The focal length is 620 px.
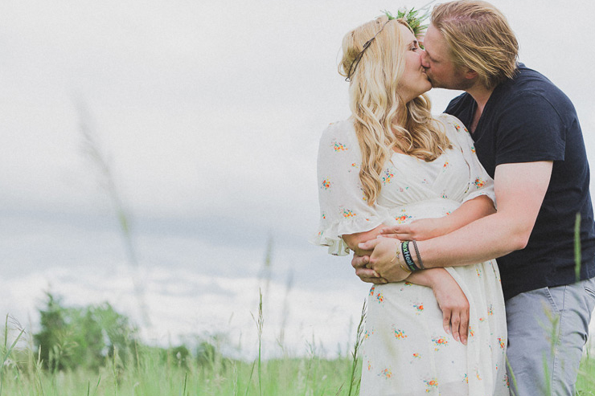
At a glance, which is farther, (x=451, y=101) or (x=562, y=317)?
(x=451, y=101)

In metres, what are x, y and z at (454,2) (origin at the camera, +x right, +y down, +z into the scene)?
(0.82, -1.02, 3.21)

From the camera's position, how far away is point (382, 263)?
2.61m

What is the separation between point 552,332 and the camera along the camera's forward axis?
1332mm

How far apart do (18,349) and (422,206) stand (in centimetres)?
170

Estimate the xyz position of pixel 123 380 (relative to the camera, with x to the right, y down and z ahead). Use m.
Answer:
(-1.12, 1.17, 4.03)

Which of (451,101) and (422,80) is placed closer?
(422,80)

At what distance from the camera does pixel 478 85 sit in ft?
10.6

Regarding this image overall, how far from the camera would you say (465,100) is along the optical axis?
354 cm

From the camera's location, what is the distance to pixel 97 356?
3255 mm

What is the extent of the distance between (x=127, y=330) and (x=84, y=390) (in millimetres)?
1706

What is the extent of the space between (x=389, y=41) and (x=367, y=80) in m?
0.25

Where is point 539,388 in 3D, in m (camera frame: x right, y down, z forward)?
(1.03, 0.81, 2.66)

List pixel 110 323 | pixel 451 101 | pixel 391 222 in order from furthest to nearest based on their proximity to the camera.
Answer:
pixel 451 101
pixel 391 222
pixel 110 323

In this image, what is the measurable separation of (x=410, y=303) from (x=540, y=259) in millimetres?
731

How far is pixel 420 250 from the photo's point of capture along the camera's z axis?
255 cm

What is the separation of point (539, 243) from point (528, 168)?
43 cm

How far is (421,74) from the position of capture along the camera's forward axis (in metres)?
3.13

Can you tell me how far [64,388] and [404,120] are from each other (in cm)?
321

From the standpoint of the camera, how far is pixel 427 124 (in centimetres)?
301

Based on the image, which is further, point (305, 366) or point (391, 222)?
point (305, 366)

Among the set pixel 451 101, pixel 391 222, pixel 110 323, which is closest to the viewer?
pixel 110 323

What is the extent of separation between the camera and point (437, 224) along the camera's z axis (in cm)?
264
